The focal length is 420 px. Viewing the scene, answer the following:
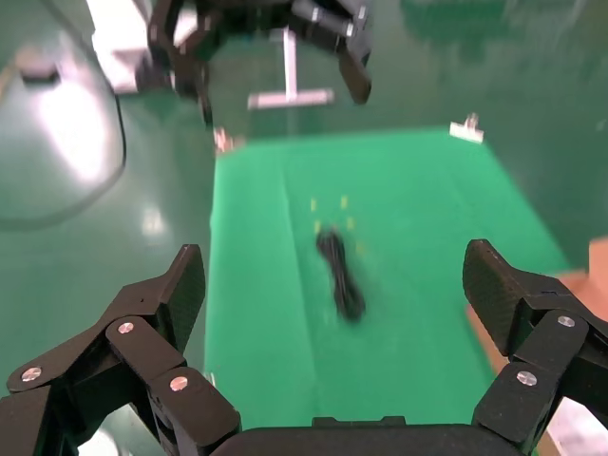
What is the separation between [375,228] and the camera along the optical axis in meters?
0.722

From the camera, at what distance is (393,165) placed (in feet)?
2.769

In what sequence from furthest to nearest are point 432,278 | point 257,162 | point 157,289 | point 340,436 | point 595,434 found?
point 257,162
point 432,278
point 595,434
point 157,289
point 340,436

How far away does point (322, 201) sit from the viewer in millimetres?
770

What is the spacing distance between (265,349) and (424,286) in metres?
0.261

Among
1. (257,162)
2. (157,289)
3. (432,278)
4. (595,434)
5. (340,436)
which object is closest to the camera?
(340,436)

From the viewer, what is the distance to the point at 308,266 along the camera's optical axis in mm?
664

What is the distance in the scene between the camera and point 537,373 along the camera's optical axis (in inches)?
3.22

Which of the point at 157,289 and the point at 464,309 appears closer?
the point at 157,289

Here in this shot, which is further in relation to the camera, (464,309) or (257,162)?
(257,162)

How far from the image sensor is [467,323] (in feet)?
1.949

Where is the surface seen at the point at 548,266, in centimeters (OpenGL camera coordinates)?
(39.8, -6.3, -66.6)

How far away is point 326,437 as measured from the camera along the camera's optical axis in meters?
0.066

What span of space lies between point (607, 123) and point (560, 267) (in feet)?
1.809

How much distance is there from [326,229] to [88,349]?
2.073 feet

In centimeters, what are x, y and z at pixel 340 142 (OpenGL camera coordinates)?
(8.0, 18.7, -90.2)

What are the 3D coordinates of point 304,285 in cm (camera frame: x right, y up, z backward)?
(0.1, -8.9, -63.8)

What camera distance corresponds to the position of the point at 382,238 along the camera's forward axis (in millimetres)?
706

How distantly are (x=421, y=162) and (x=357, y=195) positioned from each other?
0.172 metres

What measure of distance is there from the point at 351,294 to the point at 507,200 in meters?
0.379

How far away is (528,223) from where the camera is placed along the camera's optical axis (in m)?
0.735

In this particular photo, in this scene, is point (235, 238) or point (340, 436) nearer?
point (340, 436)

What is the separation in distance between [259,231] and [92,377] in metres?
0.625
